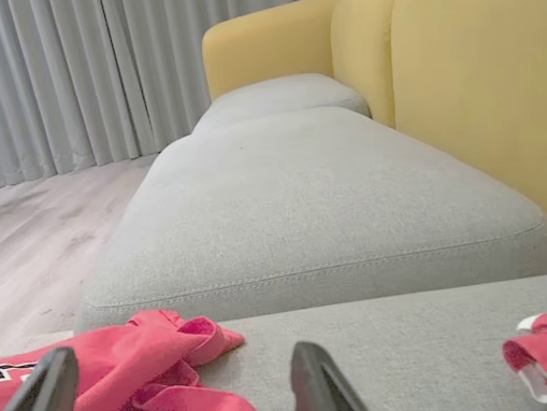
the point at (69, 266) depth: 1.74m
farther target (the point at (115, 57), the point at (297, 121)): the point at (115, 57)
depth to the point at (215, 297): 0.57m
